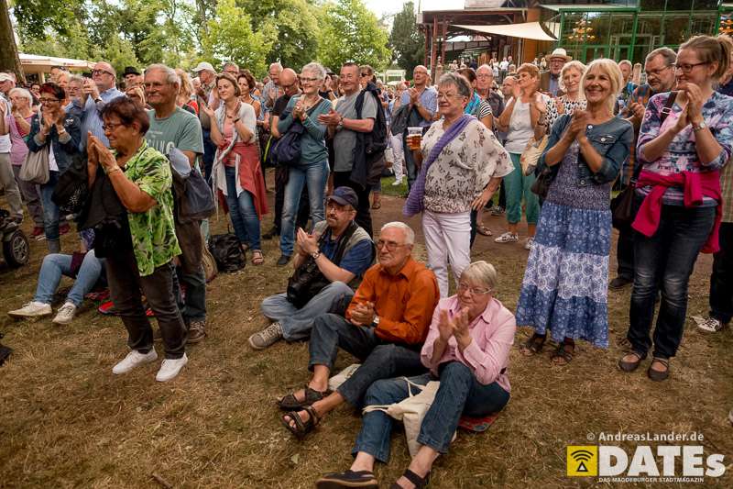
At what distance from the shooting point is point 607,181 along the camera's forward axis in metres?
3.18

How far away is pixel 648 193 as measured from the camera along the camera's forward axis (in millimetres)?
3271

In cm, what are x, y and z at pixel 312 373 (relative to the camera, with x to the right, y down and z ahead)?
(-40, 96, 360)

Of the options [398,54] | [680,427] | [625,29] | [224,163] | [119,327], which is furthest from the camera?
[398,54]

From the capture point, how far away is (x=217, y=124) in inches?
220

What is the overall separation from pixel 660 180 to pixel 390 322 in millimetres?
1990

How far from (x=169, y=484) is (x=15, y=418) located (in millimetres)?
1386

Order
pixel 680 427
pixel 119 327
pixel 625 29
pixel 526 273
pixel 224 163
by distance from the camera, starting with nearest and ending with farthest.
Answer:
pixel 680 427 → pixel 526 273 → pixel 119 327 → pixel 224 163 → pixel 625 29

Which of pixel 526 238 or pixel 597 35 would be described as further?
pixel 597 35

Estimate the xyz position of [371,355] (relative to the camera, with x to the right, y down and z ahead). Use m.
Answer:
(0.03, 0.69, 3.03)

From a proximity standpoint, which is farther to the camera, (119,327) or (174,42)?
(174,42)

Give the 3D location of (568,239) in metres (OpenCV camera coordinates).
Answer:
(1.41, -0.03, 3.38)

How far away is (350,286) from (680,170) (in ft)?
7.97

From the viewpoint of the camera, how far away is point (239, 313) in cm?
461

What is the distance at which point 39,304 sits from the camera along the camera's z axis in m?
4.54

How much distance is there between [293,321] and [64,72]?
476 centimetres

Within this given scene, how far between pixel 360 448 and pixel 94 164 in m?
2.38

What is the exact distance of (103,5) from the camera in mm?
40938

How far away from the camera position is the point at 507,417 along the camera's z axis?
3.07 metres

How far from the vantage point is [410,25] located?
6059cm

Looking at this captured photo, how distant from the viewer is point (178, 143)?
389 centimetres

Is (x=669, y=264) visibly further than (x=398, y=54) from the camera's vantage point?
No

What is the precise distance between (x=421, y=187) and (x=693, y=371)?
241 cm
